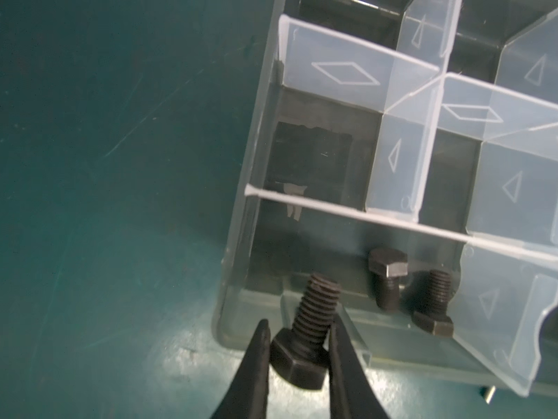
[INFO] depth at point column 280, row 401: 6 centimeters
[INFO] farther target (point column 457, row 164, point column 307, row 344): point column 457, row 164
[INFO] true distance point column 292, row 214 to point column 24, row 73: 17 centimeters
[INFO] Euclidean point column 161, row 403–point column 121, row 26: 22 centimeters
